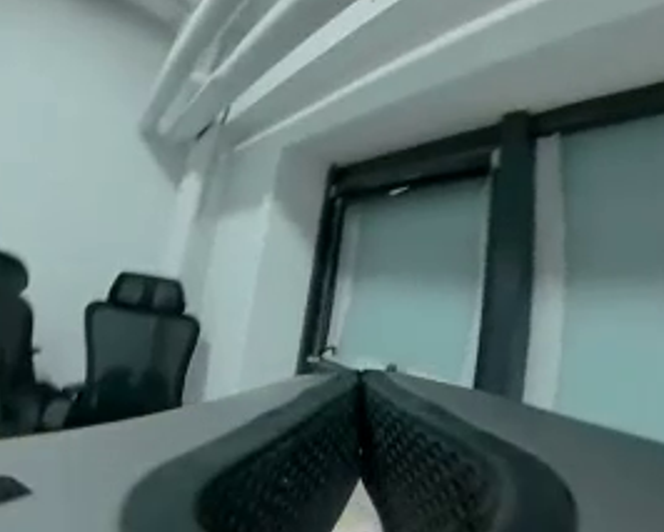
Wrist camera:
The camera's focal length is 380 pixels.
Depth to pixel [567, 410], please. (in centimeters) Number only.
83.2
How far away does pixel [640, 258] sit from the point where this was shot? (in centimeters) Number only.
71.8
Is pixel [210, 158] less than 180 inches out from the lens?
yes
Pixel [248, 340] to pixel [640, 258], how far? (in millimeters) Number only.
1329
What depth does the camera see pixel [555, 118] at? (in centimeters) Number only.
85.6
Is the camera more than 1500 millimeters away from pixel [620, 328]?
no
